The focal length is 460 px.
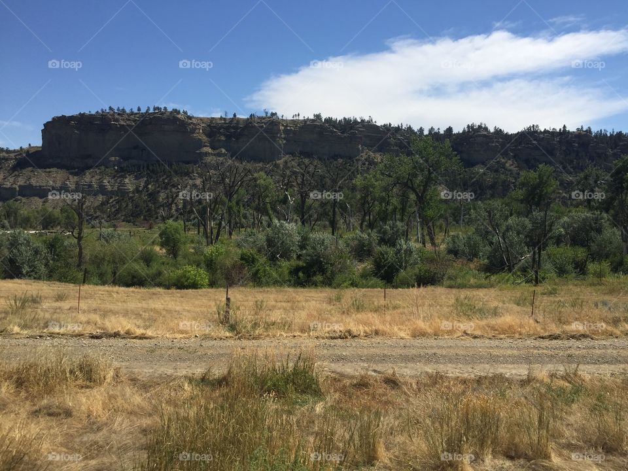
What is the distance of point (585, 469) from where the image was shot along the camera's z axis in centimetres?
546

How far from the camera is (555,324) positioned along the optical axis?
1405cm

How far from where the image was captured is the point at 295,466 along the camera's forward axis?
4891 mm

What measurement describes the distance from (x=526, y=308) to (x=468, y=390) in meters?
11.2

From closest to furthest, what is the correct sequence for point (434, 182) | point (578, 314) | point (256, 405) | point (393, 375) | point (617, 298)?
point (256, 405)
point (393, 375)
point (578, 314)
point (617, 298)
point (434, 182)

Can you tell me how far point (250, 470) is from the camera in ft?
15.4

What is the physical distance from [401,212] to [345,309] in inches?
1420

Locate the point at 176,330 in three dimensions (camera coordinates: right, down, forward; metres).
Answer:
(-3.93, 2.73, 13.30)

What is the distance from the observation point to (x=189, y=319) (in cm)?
1516

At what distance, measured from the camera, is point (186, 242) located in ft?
131

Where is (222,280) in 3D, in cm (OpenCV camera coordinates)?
(-577, 285, 2909)

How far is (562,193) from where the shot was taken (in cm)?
7331

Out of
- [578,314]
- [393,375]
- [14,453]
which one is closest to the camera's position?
[14,453]

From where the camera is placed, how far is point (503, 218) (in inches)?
1709

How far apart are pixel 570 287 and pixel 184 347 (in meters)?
22.3

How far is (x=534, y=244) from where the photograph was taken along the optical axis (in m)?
35.5

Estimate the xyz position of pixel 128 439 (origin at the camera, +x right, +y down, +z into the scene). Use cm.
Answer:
(-244, 268, 609)

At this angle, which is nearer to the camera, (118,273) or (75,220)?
(118,273)

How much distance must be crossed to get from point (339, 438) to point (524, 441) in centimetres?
237

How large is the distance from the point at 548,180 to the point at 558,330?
109ft

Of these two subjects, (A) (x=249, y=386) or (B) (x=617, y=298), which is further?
(B) (x=617, y=298)

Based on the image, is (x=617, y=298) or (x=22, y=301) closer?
(x=22, y=301)

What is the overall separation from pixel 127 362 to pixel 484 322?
1014cm
